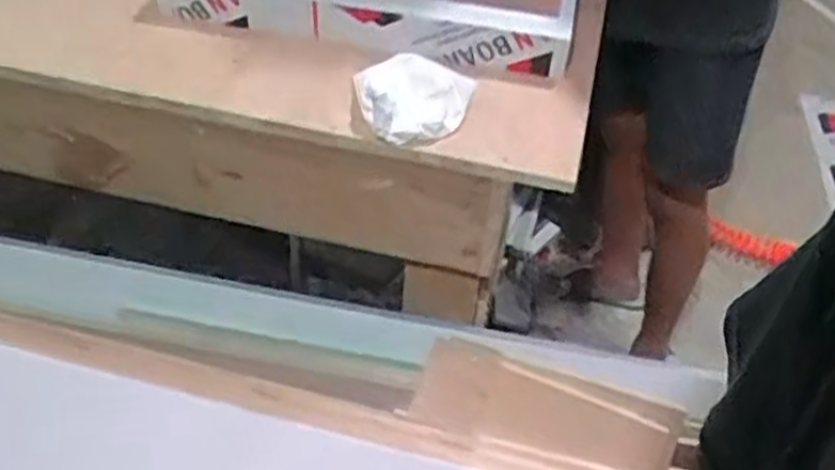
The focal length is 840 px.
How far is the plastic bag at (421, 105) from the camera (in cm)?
99.0
